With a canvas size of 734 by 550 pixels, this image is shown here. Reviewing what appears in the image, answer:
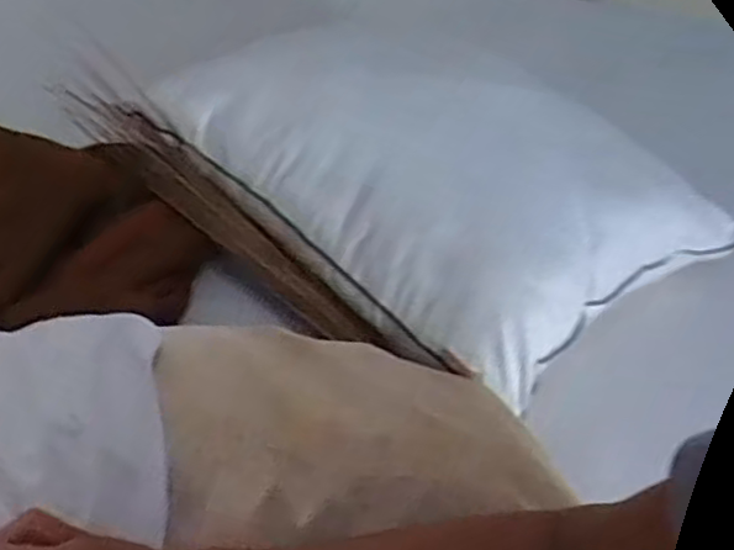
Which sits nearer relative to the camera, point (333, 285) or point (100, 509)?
point (100, 509)

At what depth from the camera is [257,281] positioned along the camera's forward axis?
2.717 ft

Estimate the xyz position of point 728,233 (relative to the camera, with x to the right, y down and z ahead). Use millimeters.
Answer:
(380, -44, 881)

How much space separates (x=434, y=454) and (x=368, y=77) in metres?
0.50

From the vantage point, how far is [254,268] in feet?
2.73

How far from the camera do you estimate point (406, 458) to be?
0.54 meters

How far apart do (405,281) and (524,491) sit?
0.22 meters

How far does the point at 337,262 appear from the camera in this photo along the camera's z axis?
2.525 feet

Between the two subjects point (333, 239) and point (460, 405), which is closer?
point (460, 405)

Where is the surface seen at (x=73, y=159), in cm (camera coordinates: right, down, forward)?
(-31.2, -12.2, 87.2)

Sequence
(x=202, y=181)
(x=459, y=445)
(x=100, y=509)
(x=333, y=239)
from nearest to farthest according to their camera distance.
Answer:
1. (x=100, y=509)
2. (x=459, y=445)
3. (x=333, y=239)
4. (x=202, y=181)

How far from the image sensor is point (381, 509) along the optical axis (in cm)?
51.0

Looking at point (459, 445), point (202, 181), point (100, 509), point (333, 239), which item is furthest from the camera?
point (202, 181)

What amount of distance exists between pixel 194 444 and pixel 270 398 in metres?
0.06

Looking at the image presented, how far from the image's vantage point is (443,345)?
0.70m

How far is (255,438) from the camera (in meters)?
0.52

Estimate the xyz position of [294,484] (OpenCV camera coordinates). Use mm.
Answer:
(-45, 129, 510)

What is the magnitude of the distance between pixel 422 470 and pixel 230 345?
15.8 cm

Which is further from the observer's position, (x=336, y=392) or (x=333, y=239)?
(x=333, y=239)

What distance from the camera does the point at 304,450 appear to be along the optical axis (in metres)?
0.53

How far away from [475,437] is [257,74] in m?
0.57

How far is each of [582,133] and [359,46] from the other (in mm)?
295

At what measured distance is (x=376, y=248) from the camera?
0.74 meters
